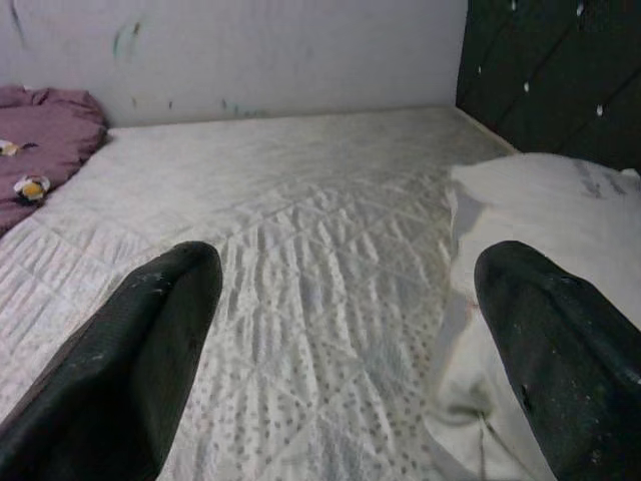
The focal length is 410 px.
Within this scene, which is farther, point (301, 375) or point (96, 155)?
point (96, 155)

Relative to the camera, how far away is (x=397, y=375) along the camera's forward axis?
518 millimetres

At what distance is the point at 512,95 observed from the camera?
3.649ft

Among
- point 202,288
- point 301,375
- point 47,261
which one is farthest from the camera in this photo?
point 47,261

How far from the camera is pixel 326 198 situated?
0.913 m

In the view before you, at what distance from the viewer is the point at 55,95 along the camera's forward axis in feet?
4.254

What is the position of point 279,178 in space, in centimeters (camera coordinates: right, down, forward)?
(-11.0, -15.0, 100.6)

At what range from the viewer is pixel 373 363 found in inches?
21.03

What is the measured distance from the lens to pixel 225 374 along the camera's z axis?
52.5 centimetres

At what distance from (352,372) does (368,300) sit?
0.459 feet

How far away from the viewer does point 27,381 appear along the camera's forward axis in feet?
1.730

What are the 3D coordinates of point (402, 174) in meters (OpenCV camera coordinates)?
(0.191, -0.160, 1.006)

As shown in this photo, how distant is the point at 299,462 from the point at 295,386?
9.4 cm

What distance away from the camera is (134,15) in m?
1.245

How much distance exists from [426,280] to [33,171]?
992 mm

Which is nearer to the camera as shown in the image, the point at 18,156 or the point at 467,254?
the point at 467,254

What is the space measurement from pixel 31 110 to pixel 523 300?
5.121ft

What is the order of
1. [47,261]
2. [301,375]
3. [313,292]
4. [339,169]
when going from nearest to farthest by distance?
[301,375] < [313,292] < [47,261] < [339,169]

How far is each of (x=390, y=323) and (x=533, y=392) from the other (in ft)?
1.727

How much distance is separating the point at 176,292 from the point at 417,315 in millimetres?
565

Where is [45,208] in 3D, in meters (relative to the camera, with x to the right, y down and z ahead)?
(-0.633, -0.070, 0.919)

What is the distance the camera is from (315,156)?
43.88 inches
